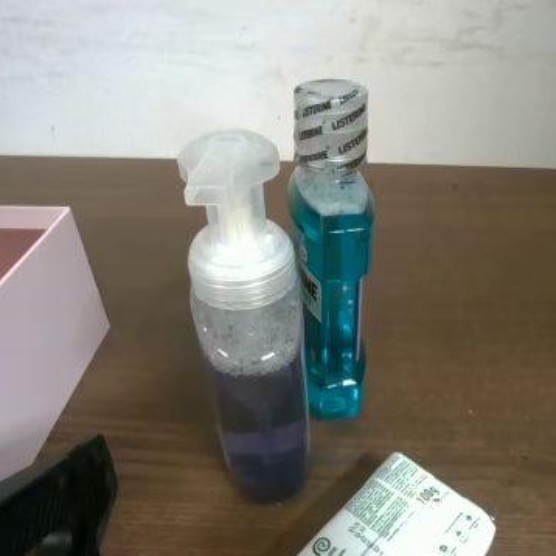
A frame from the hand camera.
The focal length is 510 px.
### If a laser pointer held at the white packet at [406, 519] put its dot on the foam pump bottle at [243, 271], in which direction across the image was it shining, right or left?
Left

### With image rows numbered from the top starting at zero, is the row number of the teal mouthwash bottle at [330, 188] smaller than that of the white packet at [406, 519]?
Yes

### Would the claim 'the teal mouthwash bottle at [330, 188] sits to the left of the foam pump bottle at [243, 271] from the camera's view' be accurate?
No

### Taking image rows numbered from the bottom, is the row of the teal mouthwash bottle at [330, 188] minus the row of the white packet at [406, 519] negative or positive?
Positive

### Rotating the image by a half turn, which half holds the white packet at [406, 519], left or right?
Left

